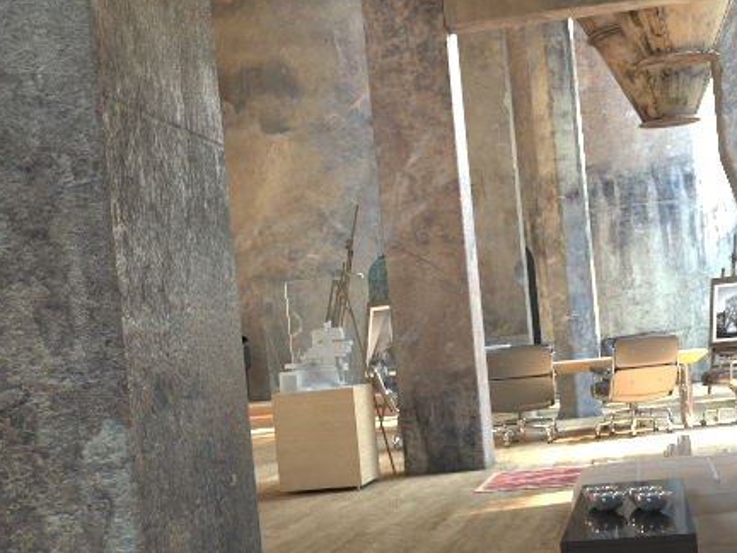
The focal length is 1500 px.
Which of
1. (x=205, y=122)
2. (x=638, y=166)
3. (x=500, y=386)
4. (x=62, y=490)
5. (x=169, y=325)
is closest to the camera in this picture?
(x=62, y=490)

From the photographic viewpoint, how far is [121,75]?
389 centimetres

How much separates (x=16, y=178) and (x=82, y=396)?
57cm

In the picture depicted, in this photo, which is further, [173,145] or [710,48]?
[710,48]

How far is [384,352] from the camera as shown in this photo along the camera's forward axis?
16758mm

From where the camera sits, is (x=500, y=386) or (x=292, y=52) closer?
(x=500, y=386)

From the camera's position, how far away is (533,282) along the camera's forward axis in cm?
2524

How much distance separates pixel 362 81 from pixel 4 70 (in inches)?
873

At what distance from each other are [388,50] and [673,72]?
9.28 m

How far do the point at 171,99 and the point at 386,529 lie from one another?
4115mm

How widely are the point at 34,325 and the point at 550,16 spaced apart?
8.21 m

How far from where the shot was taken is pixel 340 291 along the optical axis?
54456mm

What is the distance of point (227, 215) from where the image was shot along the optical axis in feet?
15.6

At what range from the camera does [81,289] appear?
3690mm

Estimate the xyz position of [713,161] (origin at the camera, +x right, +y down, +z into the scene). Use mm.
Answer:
(5594, -1842, 24650)

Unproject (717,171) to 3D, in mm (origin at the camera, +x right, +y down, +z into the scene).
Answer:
(5655, -1678, 24663)

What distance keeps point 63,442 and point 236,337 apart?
1.09 meters

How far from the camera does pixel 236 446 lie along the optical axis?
456 centimetres

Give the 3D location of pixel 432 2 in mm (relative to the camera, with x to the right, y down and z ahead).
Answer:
(473, -2028, 11373)

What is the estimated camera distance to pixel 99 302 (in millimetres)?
3680

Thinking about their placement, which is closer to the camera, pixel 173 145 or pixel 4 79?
pixel 4 79

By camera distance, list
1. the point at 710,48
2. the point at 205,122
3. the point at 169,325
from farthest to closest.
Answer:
the point at 710,48 → the point at 205,122 → the point at 169,325

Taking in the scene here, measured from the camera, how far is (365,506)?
30.4 ft
